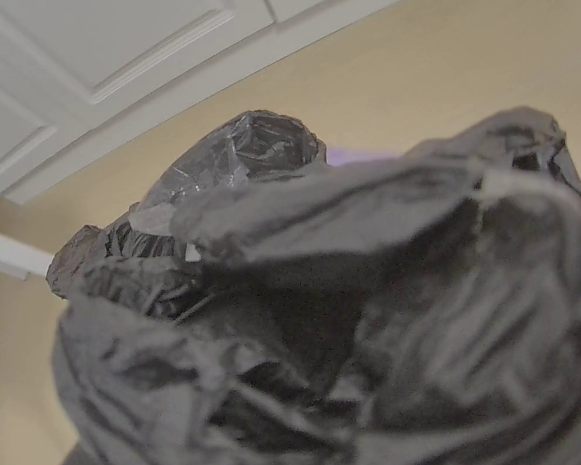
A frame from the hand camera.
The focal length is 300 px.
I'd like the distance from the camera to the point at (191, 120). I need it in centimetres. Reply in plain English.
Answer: Looks like 53.3 centimeters.
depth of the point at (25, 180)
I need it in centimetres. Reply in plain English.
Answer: Close to 55.4 centimeters.
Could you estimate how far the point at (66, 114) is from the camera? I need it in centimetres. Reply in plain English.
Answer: The camera is 43.1 centimeters from the point at (66, 114).
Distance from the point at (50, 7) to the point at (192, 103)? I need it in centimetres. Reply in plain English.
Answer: It comes to 31.9 centimeters.
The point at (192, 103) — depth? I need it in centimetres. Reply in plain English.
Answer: 53.8 centimeters, roughly.
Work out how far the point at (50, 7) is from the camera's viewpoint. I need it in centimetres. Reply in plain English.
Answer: Around 25.3 centimeters.
